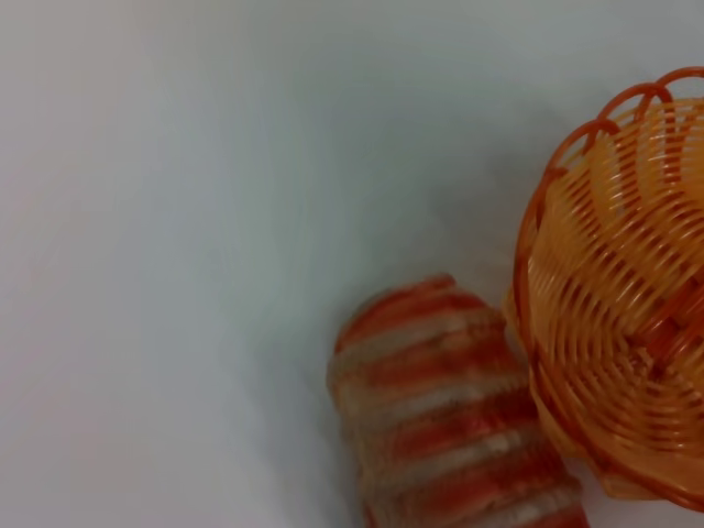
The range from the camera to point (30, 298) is 210mm.
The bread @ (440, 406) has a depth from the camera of 184mm.
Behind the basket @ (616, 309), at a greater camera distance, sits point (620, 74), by 75mm.
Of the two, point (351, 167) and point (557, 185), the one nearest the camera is point (557, 185).
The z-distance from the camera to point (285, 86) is 258mm.
